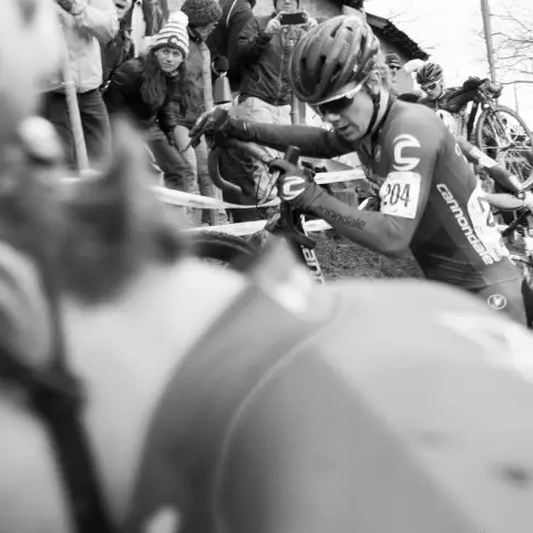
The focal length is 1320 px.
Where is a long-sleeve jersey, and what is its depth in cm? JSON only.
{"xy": [408, 196], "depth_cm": 355.4}
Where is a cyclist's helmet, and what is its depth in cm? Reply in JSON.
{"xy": [332, 59], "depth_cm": 369.5}
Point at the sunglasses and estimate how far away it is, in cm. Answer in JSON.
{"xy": [338, 102], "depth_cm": 364.3}
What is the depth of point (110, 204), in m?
1.932
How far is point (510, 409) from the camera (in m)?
1.892
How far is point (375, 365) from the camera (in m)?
1.901
